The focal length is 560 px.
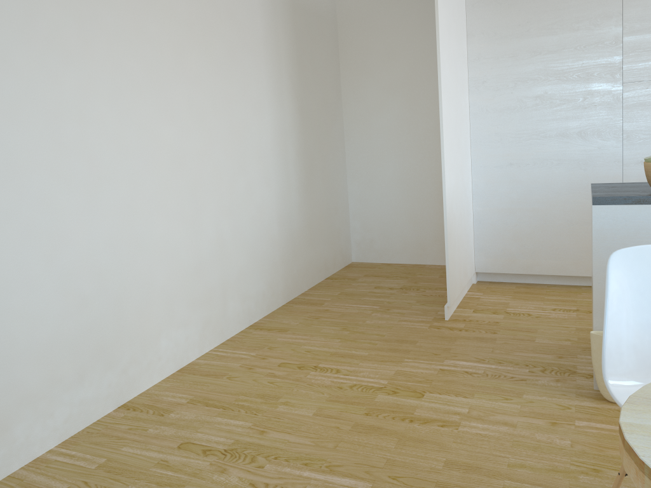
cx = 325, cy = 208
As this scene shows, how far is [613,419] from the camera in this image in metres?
2.46

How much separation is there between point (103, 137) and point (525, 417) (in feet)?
7.94

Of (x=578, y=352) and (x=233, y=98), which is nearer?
(x=578, y=352)

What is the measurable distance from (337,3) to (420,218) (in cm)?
225

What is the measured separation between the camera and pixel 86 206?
2737 mm

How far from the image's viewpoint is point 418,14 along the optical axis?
5.21m

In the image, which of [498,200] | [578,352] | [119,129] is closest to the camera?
[119,129]

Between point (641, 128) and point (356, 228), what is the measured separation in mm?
2712

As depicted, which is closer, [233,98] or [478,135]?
[233,98]

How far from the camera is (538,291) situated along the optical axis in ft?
14.4

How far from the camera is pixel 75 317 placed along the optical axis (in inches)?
105

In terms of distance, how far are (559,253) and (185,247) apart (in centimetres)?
287

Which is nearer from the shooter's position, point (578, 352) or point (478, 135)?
point (578, 352)

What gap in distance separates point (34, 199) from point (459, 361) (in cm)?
234

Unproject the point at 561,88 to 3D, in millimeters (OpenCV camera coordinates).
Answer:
(1779, -910, 4249)

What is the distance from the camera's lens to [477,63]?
447 cm

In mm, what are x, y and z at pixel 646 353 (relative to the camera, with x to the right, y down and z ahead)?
(1006, 454, 1761)

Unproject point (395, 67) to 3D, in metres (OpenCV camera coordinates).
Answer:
(0.66, -1.34, 5.36)

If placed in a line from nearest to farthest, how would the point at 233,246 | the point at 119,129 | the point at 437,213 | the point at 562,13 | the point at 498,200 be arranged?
the point at 119,129 → the point at 233,246 → the point at 562,13 → the point at 498,200 → the point at 437,213

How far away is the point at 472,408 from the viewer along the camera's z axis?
264 cm

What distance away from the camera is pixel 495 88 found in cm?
444

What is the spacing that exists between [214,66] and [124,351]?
6.12ft

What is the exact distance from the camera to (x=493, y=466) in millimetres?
2186
